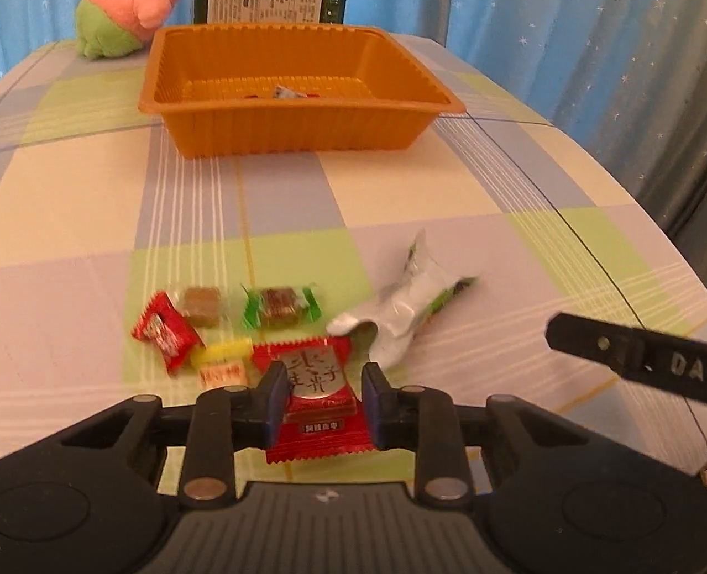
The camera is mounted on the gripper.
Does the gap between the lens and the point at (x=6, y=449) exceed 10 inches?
no

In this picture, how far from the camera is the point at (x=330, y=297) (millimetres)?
Estimated at 247 millimetres.

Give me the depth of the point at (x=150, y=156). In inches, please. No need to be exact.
Estimated at 12 inches.

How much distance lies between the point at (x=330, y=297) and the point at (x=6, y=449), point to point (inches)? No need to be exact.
My estimate is 8 inches.

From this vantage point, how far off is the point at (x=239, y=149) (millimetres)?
Roughly 321 millimetres from the viewpoint.

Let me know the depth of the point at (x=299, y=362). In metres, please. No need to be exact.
The point at (x=299, y=362) sits about 0.15 metres away.

